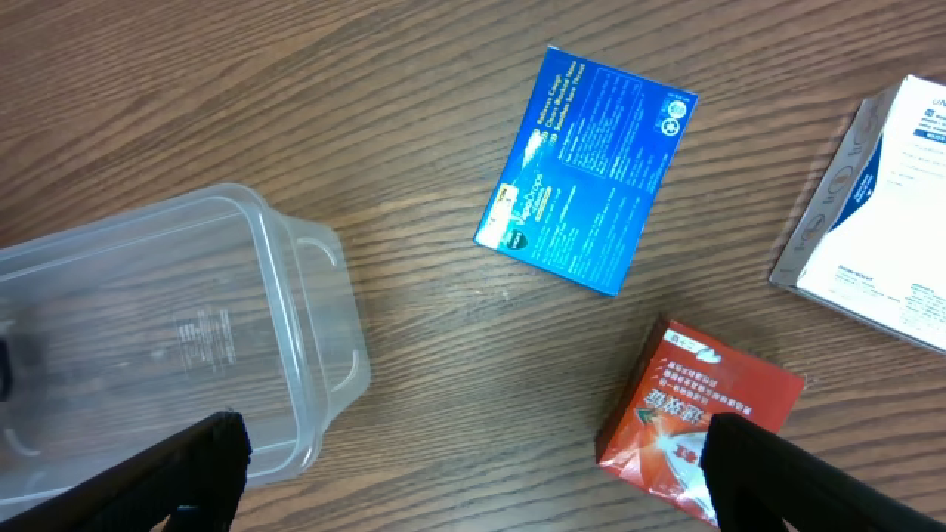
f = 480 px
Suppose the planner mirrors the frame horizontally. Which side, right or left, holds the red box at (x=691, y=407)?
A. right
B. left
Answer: B.
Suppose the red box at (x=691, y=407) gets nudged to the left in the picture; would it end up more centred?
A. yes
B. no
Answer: A.
